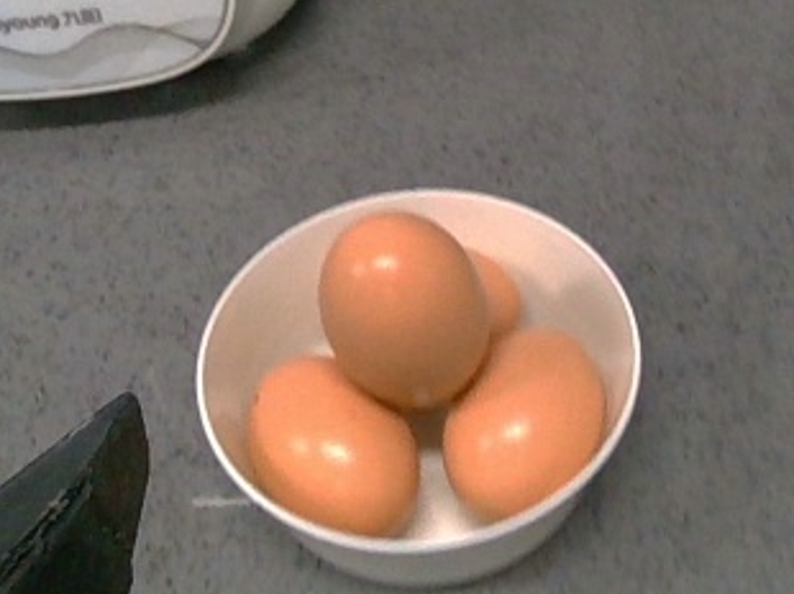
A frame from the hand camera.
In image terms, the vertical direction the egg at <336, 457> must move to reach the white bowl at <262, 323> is up.
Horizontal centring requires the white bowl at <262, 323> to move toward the right.
